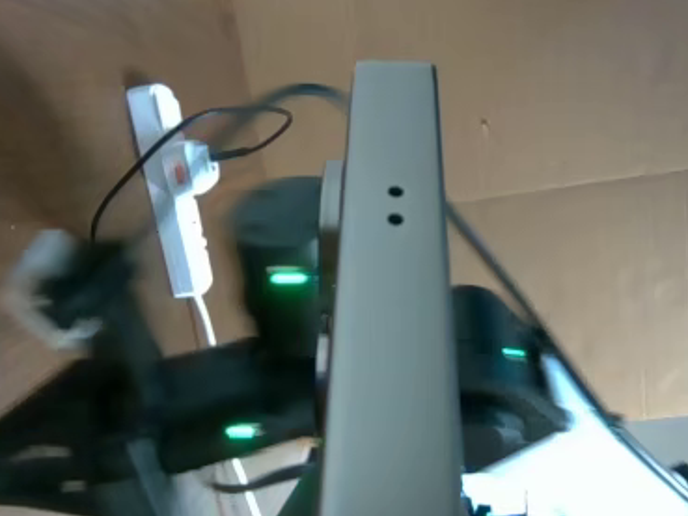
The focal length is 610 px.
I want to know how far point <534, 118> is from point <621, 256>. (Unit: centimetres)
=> 25.9 centimeters
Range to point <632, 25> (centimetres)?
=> 87.5 centimeters
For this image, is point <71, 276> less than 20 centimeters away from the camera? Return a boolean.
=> false
